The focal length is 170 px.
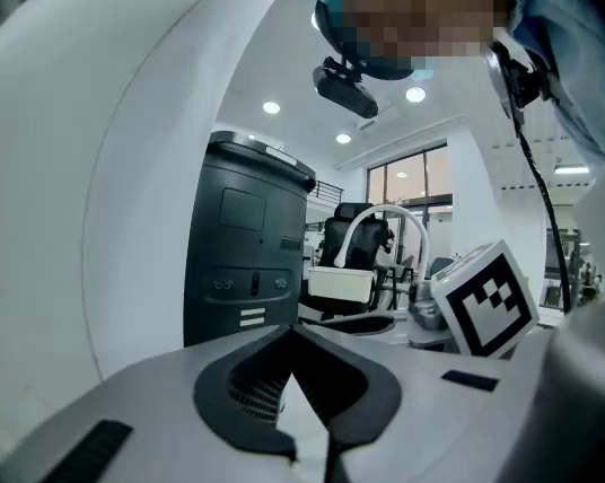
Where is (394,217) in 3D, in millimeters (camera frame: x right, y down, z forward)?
(2909, -768, 5052)

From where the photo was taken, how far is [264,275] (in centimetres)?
58.2

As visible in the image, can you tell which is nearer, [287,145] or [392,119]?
[392,119]

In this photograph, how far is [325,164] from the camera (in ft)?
20.025

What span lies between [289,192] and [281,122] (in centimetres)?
522.0

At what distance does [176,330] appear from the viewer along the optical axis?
0.669 ft

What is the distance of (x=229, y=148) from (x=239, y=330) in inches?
23.42

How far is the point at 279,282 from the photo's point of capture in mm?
628

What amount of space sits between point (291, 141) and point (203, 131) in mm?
6096

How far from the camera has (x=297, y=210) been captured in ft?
2.224

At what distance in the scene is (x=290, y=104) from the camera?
3890 mm

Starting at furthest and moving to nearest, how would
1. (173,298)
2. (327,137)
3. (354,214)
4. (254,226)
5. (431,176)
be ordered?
1. (327,137)
2. (431,176)
3. (354,214)
4. (254,226)
5. (173,298)

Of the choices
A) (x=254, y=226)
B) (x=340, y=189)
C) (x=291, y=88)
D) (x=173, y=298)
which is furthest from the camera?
(x=340, y=189)

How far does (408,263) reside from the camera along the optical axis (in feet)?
8.449

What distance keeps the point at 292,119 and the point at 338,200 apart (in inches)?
130.14

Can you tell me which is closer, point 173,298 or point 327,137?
point 173,298

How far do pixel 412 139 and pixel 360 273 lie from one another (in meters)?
5.317

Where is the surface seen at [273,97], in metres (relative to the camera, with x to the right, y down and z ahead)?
(-0.695, -3.794, 3.657)

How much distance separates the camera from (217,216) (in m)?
0.465

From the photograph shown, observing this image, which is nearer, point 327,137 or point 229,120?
point 229,120

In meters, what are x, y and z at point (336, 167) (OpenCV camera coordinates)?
(1.337, -2.830, 6.199)

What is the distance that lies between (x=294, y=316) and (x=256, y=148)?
651 mm

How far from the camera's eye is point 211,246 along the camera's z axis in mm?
458
